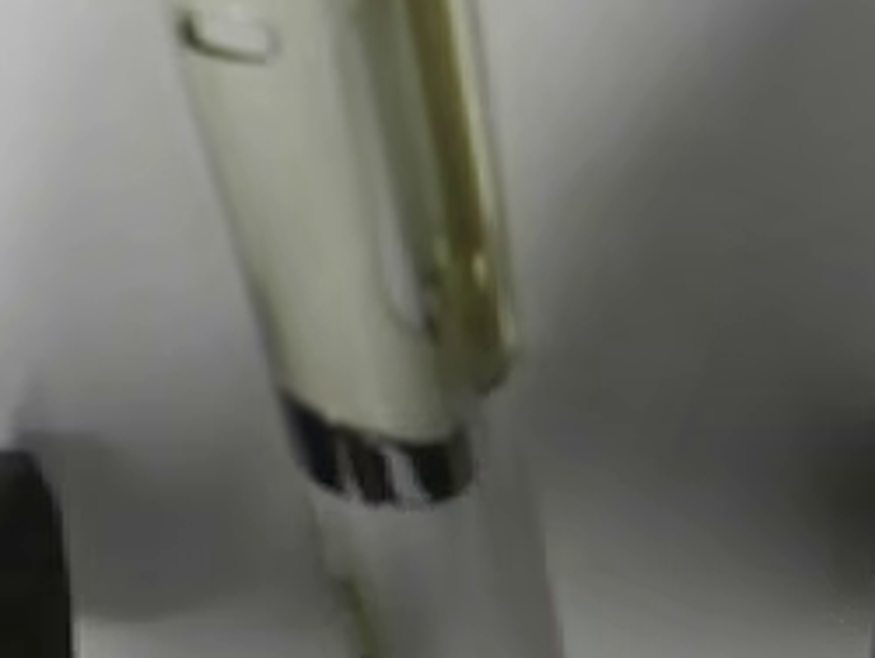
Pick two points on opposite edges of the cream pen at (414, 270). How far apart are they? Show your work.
Real size: about 1.6 cm
Edges: (252, 314), (508, 245)
Apparent size = sqrt((508 - 252)^2 + (314 - 245)^2) = 265 px
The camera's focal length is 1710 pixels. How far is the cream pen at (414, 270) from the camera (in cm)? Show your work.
Distance = focal length * real size / apparent size = 1710 * 1.6 / 265 = 10.3 cm
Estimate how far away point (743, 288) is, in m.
0.109
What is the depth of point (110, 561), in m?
0.123
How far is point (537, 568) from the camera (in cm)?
12.1
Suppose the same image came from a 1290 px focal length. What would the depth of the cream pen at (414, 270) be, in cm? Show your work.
Distance = focal length * real size / apparent size = 1290 * 1.6 / 265 = 7.8 cm
